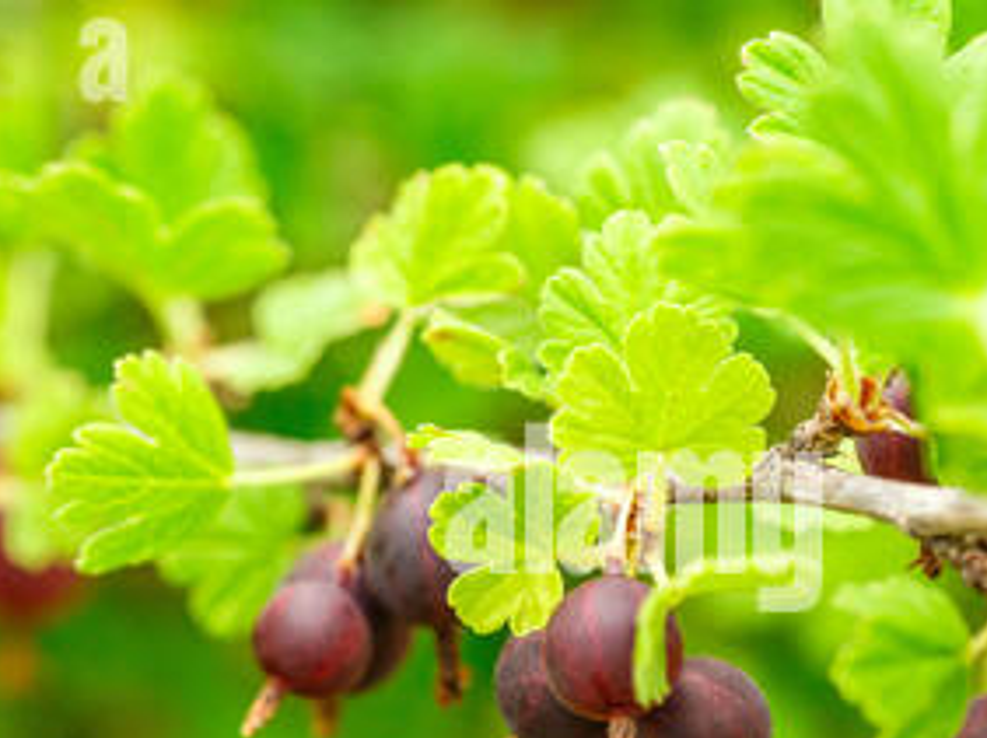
the point at (806,54) distance to camera:
8.6 in.
the twig distance to camera:
8.6 in.
the leaf petiole at (299,473) distance to camera:
9.5 in.
the point at (631,243) distance to camera:
8.6 in.
the point at (799,197) distance to camera:
7.7 in.
the point at (393,543) distance to camera:
9.1 in.
